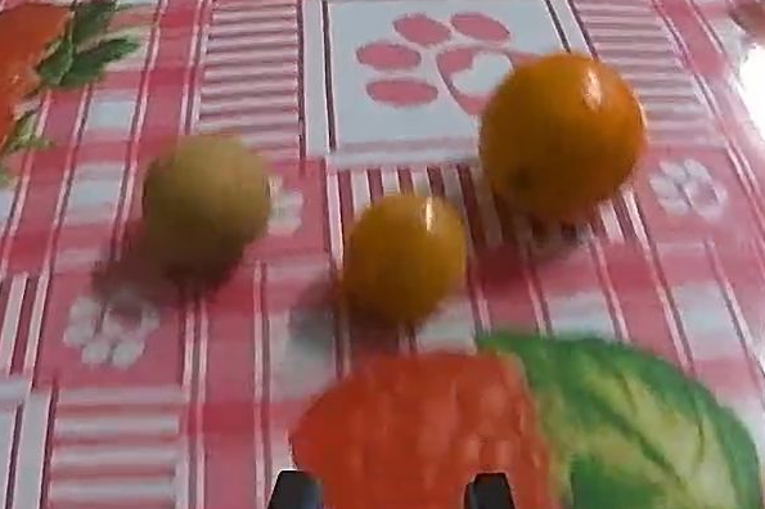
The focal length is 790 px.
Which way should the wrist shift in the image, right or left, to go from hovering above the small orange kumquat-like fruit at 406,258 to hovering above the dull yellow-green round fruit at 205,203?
Left.
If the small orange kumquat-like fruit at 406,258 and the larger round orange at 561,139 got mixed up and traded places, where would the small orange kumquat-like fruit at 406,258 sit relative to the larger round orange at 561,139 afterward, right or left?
Right.
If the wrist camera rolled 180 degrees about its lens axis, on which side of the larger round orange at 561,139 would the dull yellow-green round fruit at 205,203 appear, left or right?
Right.
